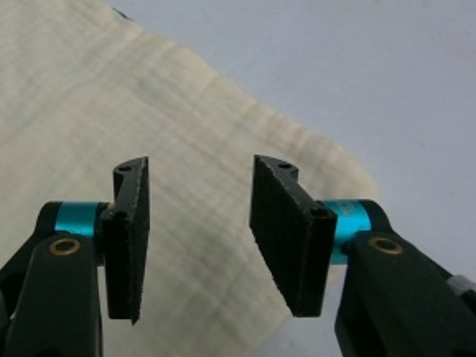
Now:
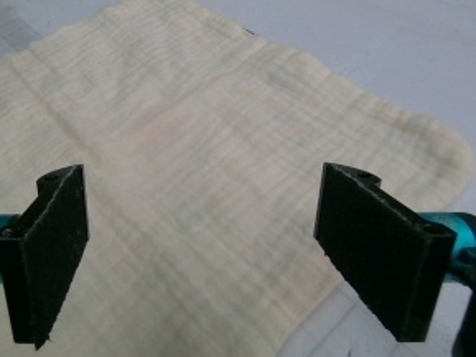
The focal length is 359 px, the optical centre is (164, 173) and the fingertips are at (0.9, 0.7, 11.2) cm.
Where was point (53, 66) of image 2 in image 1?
out of view
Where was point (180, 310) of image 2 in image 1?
out of view
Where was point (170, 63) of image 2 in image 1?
[16, 69]
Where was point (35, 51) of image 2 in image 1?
out of view
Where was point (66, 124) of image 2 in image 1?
out of view
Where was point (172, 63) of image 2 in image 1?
[18, 69]
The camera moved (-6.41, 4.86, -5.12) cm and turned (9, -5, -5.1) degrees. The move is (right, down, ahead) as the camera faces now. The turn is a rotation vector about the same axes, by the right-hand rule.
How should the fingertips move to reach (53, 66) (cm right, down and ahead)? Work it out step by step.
In image 1: out of view, so can't triangulate
Depth ≈ 28.0 cm
Right of the camera = (x - centre x) * depth / focal length = (53 - 164) * 28.0 / 359 = -8.7 cm
Down from the camera = (y - centre y) * depth / focal length = (66 - 173) * 28.0 / 359 = -8.3 cm
Offset = (right, down, depth) - fingertips = (-8.7, -8.3, 28.0) - (0.9, 0.7, 11.2) = (-9.6, -9.0, 16.8) cm
Between the fingers? no
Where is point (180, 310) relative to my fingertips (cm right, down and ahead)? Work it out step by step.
In image 1: out of view, so can't triangulate
Depth ≈ 15.7 cm
Right of the camera = (x - centre x) * depth / focal length = (180 - 164) * 15.7 / 359 = 0.7 cm
Down from the camera = (y - centre y) * depth / focal length = (310 - 173) * 15.7 / 359 = 6.0 cm
Offset = (right, down, depth) - fingertips = (0.7, 6.0, 15.7) - (0.9, 0.7, 11.2) = (-0.2, 5.3, 4.5) cm
Between the fingers? no
